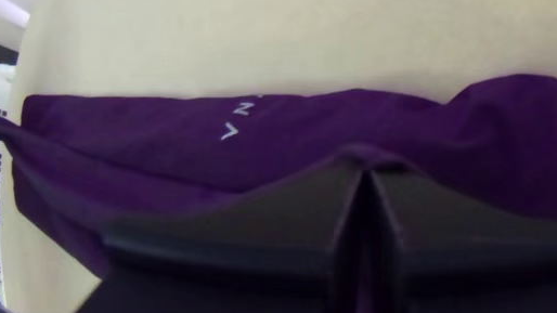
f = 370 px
Operator: Quick one: depth of the point at column 544, row 126?
Robot: approx. 0.132 metres
Operator: Please verify whether the lens is less than 0.2 metres from the point at column 90, row 13. Answer yes or no.
Robot: no
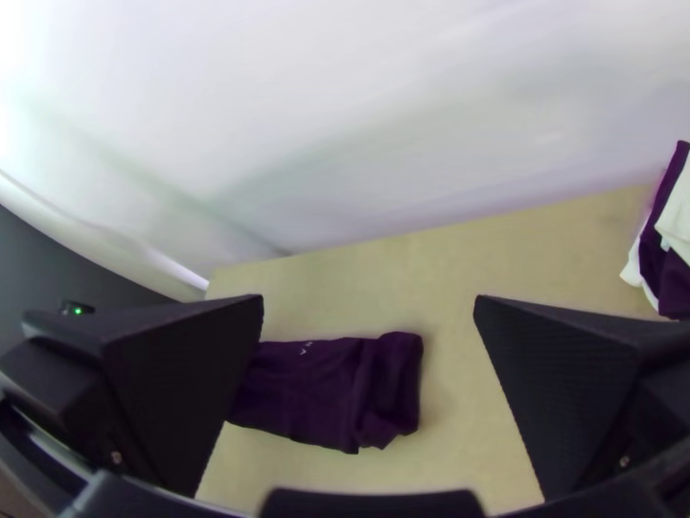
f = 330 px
Operator: Quick one: depth of the point at column 199, row 330?
Robot: approx. 0.072 metres
Operator: Please verify whether the lens is less than 0.3 metres from the point at column 127, row 134. Answer yes or no.
Robot: no
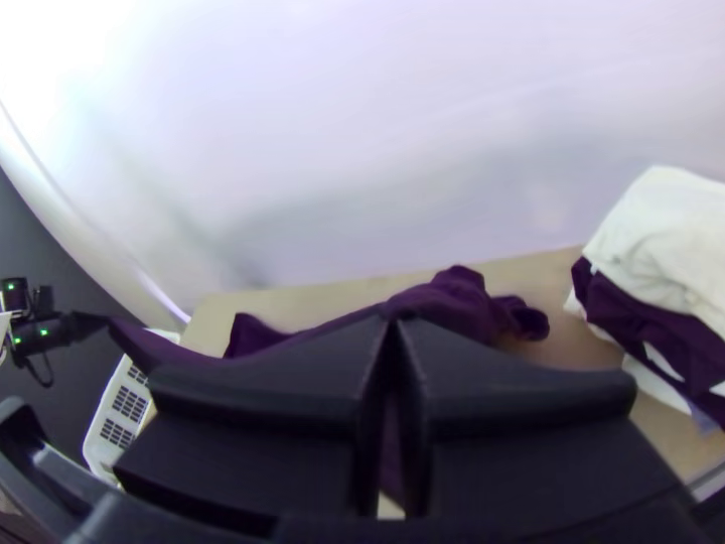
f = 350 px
Operator: Quick one: depth of the point at column 477, row 252?
Robot: approx. 0.618 metres
Operator: Please verify whether the lens is less than 1.4 metres from the point at column 231, row 312. Answer yes or no.
Robot: yes
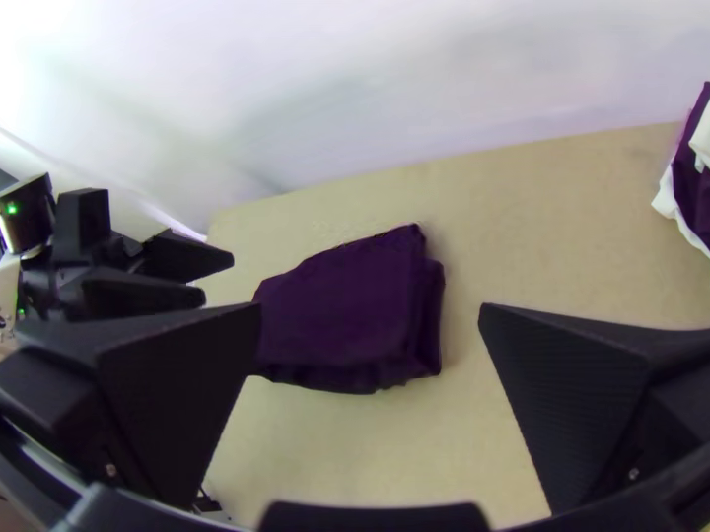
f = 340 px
Operator: Quick one: depth of the point at column 351, row 90?
Robot: approx. 0.457 metres
Operator: Please verify whether the lens is less than 0.19 metres from the point at column 502, row 429. Answer yes or no.
Robot: no
